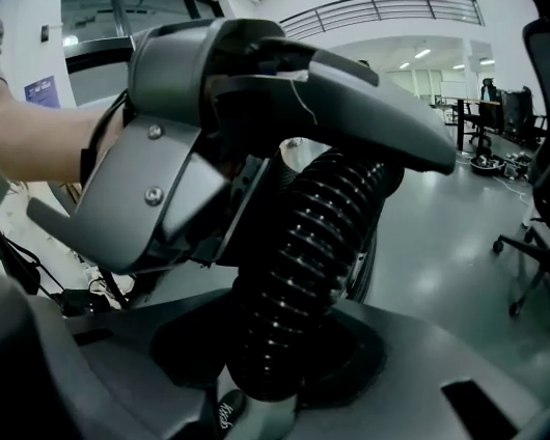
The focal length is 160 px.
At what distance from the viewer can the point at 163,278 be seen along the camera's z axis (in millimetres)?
1189

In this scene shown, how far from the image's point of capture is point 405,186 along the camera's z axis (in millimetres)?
1204

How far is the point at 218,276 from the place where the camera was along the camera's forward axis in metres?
1.060

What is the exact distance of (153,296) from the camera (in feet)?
3.413

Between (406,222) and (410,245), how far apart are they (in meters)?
0.215

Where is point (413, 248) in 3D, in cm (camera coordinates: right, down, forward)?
(79.5, 16.8, 73.3)

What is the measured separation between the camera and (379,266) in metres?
0.742

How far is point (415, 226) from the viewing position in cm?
83.6

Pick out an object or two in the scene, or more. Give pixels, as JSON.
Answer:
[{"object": "ribbed hose", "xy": [304, 257]}]

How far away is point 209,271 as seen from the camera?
114.0 cm

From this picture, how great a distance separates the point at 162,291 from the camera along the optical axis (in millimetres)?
1068

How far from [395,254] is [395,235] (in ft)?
0.537

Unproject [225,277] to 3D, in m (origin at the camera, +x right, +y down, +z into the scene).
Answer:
(-0.343, 0.406, 1.037)
